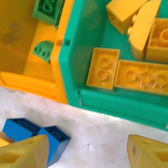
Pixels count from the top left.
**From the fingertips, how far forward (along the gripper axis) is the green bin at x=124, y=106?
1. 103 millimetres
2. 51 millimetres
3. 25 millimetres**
2

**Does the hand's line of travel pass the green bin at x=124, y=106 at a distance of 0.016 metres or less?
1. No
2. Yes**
1

